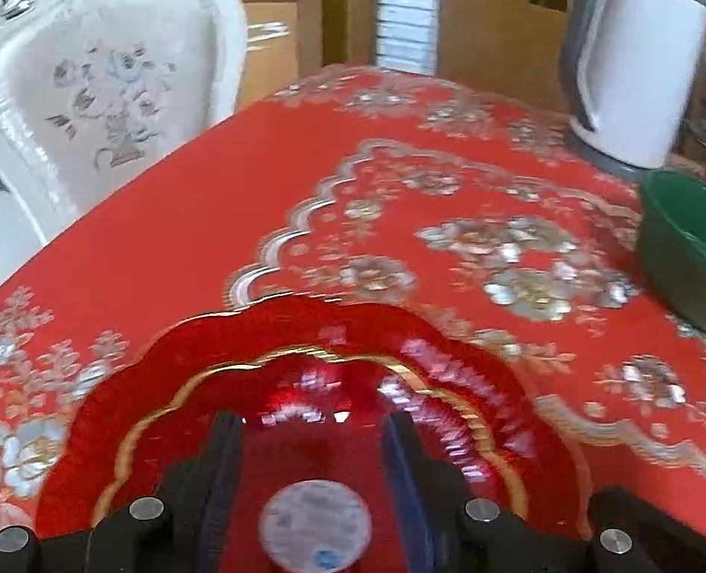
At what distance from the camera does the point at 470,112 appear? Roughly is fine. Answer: 54 cm
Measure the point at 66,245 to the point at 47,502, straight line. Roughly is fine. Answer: 24 cm
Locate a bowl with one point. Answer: 317,543
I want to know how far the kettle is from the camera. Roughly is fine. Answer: 38 cm
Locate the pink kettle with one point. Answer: not found
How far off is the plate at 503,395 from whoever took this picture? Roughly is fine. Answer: 18 cm
